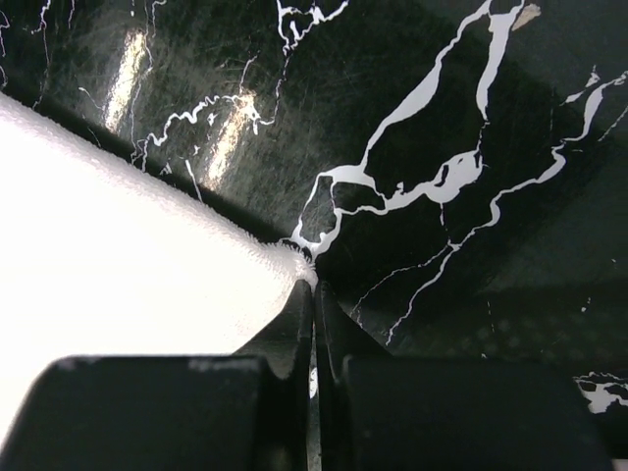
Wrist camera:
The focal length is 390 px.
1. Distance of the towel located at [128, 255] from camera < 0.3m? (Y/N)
Y
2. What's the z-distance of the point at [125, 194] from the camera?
roughly 0.154m
